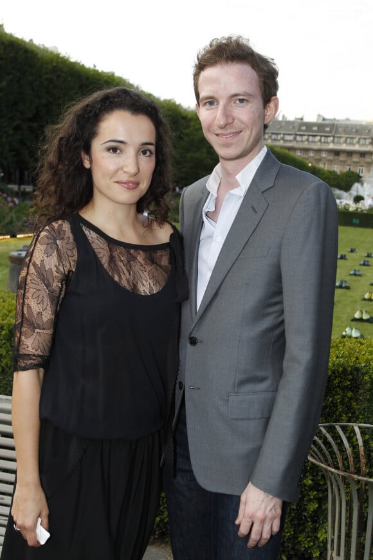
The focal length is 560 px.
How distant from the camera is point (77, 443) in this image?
200 cm

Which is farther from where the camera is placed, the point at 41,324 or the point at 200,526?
the point at 200,526

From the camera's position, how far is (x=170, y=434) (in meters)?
2.22

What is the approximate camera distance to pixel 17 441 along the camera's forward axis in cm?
195

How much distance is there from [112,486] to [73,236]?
92 centimetres

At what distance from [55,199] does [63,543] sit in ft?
4.18

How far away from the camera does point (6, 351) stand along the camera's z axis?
3.81 m

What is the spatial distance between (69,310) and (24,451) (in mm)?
509

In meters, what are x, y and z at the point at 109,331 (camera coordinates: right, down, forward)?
(-0.27, 0.18, 1.95)

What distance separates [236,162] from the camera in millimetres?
2188

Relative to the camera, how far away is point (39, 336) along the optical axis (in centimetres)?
192

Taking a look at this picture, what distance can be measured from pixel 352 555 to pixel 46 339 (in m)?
1.62

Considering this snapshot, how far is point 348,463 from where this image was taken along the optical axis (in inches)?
131

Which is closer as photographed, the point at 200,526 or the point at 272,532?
the point at 272,532

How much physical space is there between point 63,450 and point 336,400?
1899 millimetres

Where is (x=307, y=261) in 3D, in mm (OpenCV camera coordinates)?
(396, -62, 1828)

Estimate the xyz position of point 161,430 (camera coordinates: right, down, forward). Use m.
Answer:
(-0.10, 0.59, 2.19)

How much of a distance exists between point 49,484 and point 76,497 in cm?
11

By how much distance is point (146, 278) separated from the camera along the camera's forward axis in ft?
6.93

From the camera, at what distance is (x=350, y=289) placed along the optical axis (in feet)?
40.0
